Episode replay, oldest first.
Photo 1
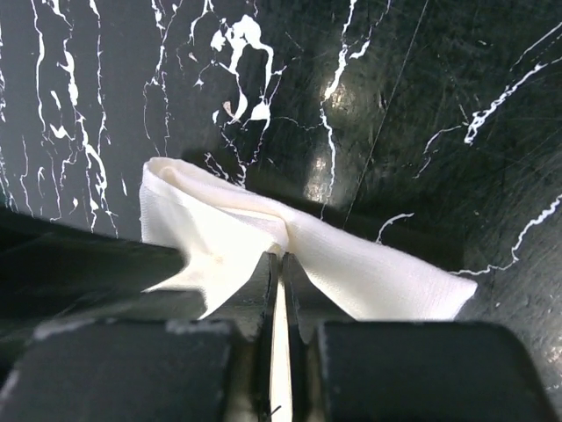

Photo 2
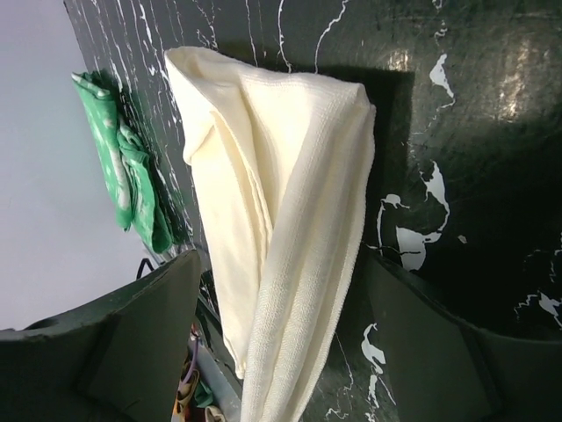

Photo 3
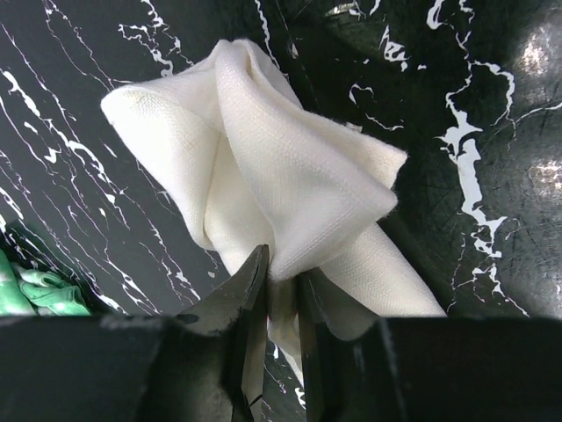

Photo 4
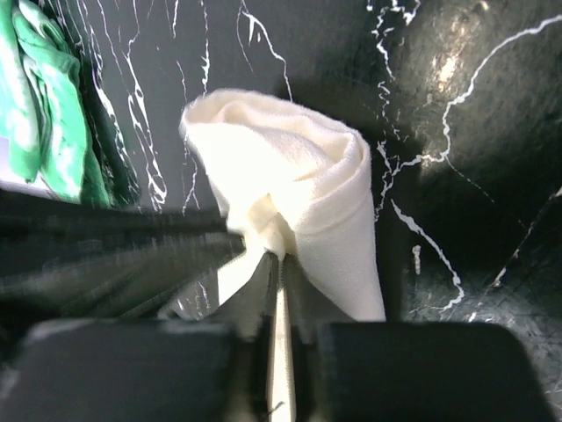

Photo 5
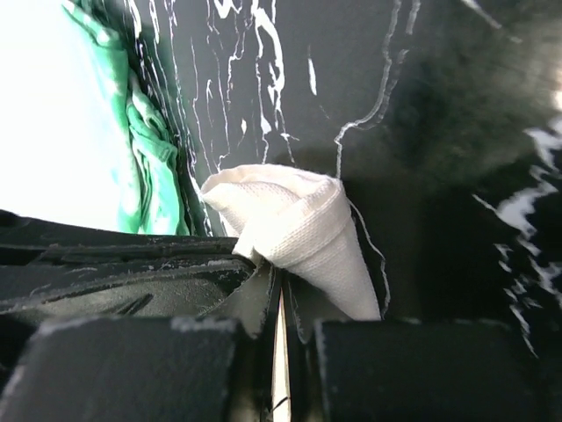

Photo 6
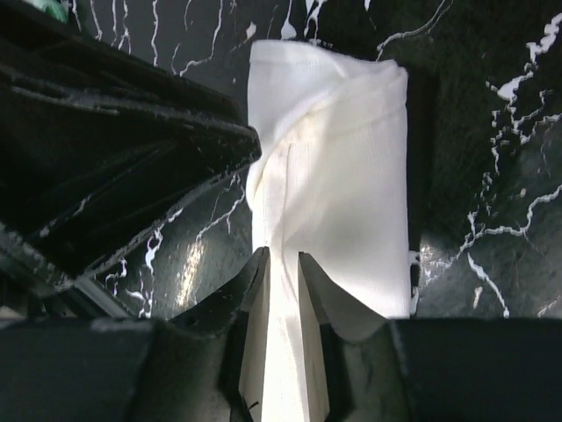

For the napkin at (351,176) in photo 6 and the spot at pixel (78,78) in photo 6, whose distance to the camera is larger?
napkin at (351,176) in photo 6
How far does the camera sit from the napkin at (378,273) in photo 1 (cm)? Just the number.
13.0
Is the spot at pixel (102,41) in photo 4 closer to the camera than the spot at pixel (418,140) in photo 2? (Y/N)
N
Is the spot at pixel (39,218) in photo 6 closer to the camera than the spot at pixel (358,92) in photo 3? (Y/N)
Y
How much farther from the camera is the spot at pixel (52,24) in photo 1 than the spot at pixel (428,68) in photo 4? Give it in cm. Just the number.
9.6
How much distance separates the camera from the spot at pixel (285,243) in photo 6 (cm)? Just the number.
16.8
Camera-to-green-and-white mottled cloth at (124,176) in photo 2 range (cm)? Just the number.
50.2
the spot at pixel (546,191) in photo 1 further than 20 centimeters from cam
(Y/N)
N
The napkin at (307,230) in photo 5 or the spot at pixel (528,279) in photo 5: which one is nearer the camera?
spot at pixel (528,279) in photo 5
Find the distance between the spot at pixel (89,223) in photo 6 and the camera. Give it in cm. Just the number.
11.2
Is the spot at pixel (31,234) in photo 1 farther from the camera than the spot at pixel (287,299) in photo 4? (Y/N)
Y
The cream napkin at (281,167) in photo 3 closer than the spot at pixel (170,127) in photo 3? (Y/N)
Y
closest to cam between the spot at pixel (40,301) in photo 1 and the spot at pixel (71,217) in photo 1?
spot at pixel (40,301) in photo 1
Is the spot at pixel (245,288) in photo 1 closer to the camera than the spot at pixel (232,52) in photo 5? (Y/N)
Y
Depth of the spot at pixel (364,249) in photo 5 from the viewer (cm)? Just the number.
11.0
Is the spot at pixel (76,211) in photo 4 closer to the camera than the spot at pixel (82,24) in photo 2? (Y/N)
Y
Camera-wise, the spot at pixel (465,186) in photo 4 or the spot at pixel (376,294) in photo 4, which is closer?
spot at pixel (465,186) in photo 4
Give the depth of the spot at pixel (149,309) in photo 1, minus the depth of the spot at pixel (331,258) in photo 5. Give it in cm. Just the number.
3.3
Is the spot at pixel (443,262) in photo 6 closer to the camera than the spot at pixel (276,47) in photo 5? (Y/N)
N
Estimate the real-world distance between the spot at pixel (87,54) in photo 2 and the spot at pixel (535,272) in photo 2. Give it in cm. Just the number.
66.8
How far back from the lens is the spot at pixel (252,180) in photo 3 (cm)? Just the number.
12.7
